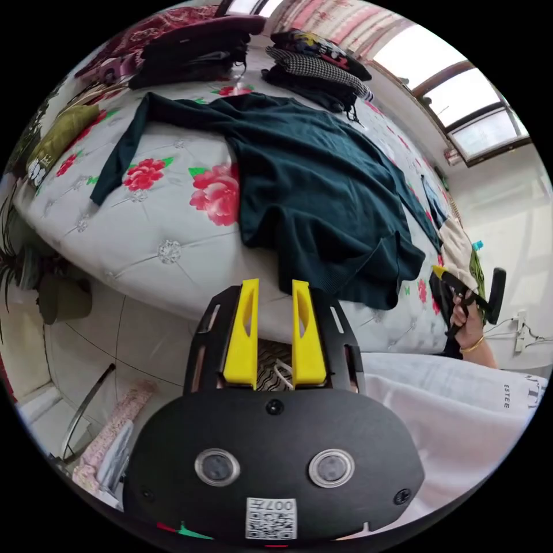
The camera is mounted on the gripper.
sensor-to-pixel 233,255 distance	10 in
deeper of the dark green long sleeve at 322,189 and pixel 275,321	The dark green long sleeve at 322,189
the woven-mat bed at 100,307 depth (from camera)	No woven-mat bed in view
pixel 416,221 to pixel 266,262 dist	30 in
